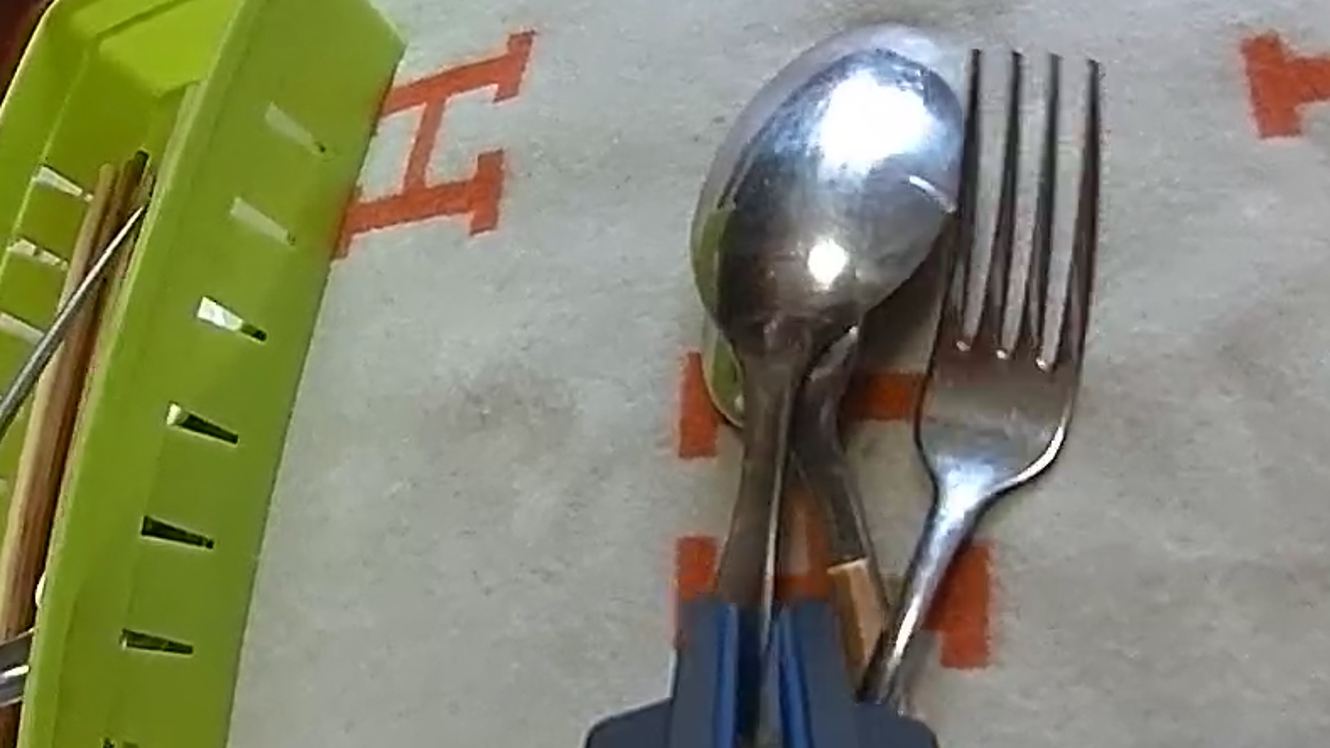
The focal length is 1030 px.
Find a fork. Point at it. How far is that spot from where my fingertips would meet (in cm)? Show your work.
Where the fingertips would meet: at (761, 646), depth ≈ 12.9 cm
Fork: at (996, 406), depth ≈ 13.1 cm
Ahead = object depth - fingertip depth = 13.1 - 12.9 = 0.2 cm
Right of the fingertips ≈ 3.0 cm
Down from the fingertips ≈ -3.1 cm
Straight-line distance = √(ahead² + right² + down²) = √(0.2² + 3.0² + (-3.1)²) = 4.3 cm
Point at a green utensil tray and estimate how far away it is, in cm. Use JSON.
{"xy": [227, 54], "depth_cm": 16.5}
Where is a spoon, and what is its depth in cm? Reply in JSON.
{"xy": [827, 200], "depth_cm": 14.2}
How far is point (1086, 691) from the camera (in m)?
0.117
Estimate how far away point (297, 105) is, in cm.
18.6
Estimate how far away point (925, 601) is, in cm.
12.6
